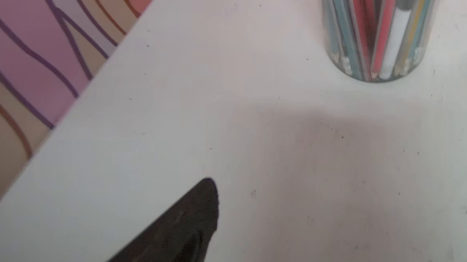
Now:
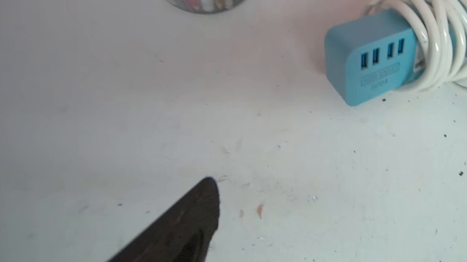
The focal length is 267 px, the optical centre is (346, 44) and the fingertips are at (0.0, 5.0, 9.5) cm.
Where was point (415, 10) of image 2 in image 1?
out of view
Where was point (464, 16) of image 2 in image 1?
out of view
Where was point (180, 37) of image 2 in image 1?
[358, 110]
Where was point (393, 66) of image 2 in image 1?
out of view
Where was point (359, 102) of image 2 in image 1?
out of view
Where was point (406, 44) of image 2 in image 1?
out of view
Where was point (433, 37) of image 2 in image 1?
out of view
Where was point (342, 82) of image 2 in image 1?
out of view
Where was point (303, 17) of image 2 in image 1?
out of view
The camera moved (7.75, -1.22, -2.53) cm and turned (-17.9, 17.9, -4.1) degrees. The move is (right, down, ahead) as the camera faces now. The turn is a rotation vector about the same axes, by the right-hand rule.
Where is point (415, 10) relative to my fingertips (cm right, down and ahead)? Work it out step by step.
Match in image 1: out of view, so can't triangulate
Depth by eye ≈ 18.9 cm
Right of the camera ≈ 4.9 cm
Down from the camera ≈ -2.2 cm
From the fingertips = (right, down, depth) - fingertips = (4.9, -2.2, 18.9) - (0.0, 5.0, 9.5) = (4.9, -7.2, 9.4) cm
Between the fingers? no
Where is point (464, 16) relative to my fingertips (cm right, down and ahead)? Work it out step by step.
Match in image 1: out of view, so can't triangulate
Depth by eye ≈ 19.4 cm
Right of the camera ≈ 8.5 cm
Down from the camera ≈ -1.9 cm
From the fingertips = (right, down, depth) - fingertips = (8.5, -1.9, 19.4) - (0.0, 5.0, 9.5) = (8.5, -6.9, 9.9) cm
Between the fingers? no
